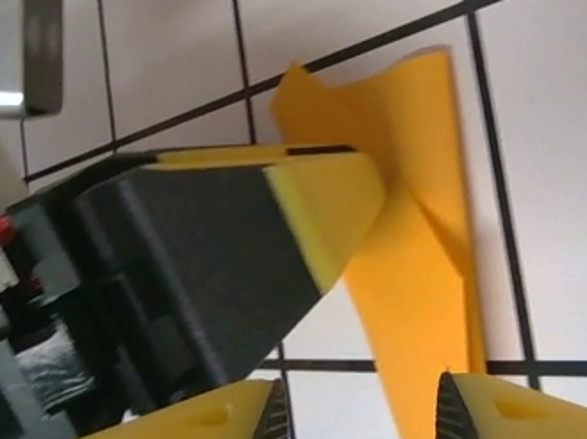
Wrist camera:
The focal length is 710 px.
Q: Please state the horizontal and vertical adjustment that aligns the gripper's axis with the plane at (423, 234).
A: 2 cm to the right, 4 cm down
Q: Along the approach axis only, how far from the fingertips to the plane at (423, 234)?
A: roughly 11 cm
